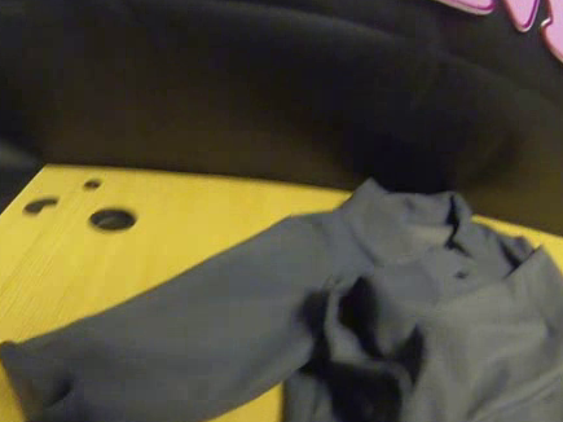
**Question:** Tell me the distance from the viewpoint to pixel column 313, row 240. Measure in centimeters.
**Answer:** 42.9 centimeters.

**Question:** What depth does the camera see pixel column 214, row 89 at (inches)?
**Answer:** 17.3 inches.

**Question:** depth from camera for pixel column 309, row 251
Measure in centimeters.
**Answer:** 40.9 centimeters.

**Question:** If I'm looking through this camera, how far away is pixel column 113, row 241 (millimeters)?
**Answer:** 410 millimeters.

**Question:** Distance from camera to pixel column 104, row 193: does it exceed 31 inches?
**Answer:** No.

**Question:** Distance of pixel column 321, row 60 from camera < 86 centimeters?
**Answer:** Yes.

